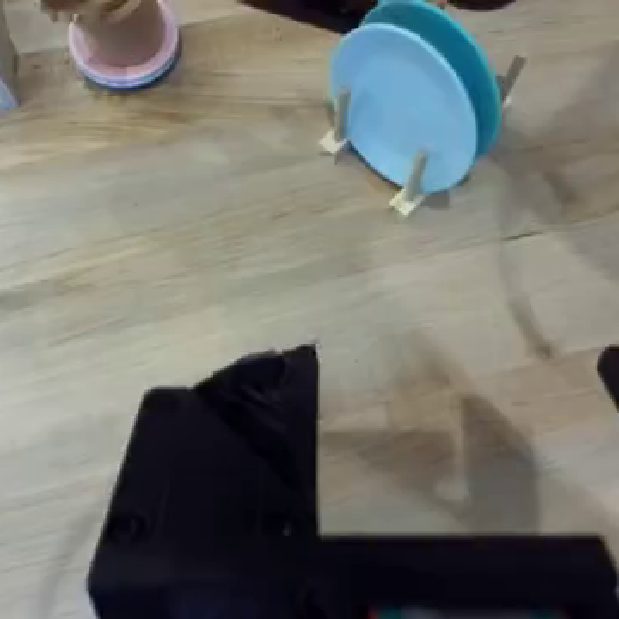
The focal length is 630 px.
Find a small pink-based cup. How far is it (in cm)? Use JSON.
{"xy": [126, 43], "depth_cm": 43.3}
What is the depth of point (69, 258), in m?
0.429
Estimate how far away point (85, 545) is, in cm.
38.0
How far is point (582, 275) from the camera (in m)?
0.444
